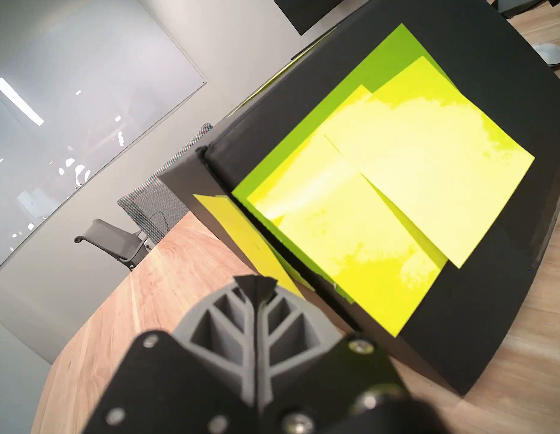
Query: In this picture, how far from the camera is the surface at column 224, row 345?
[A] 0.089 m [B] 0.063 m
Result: A
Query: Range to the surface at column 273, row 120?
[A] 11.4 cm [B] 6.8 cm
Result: A
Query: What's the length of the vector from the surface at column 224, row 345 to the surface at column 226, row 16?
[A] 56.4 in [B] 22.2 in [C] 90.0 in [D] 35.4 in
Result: C
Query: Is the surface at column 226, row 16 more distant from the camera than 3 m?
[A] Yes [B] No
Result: B
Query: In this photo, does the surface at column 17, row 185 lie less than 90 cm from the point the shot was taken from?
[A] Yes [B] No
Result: B
